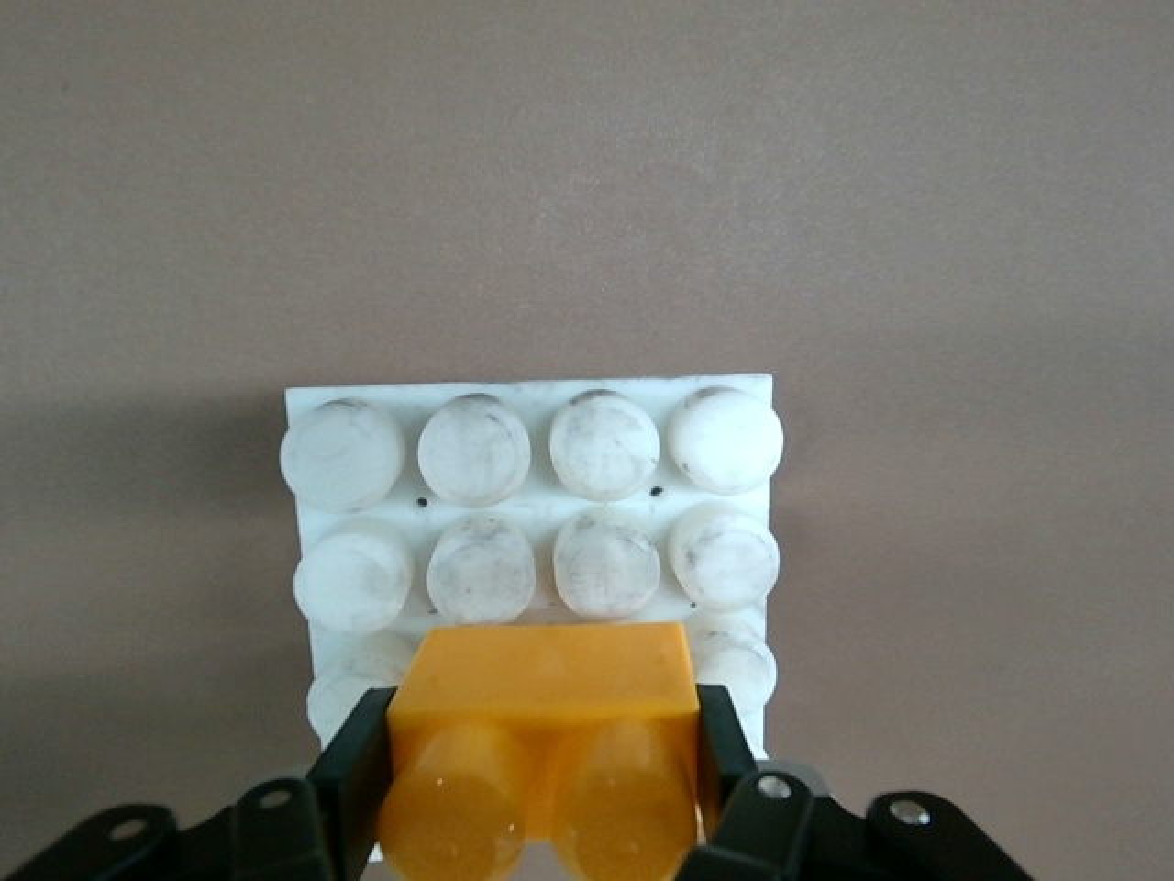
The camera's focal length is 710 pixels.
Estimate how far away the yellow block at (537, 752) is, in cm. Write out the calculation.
Physical size ≈ 5.9 cm
Endpoints: (393, 752), (696, 752)
Size in pixels = 696 - 393 = 303 px
Distance = focal length · physical size / size in pixels = 710 · 5.9 / 303 = 13.8 cm
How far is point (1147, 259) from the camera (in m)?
0.206
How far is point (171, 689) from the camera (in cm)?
19.7
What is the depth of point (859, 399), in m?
0.204
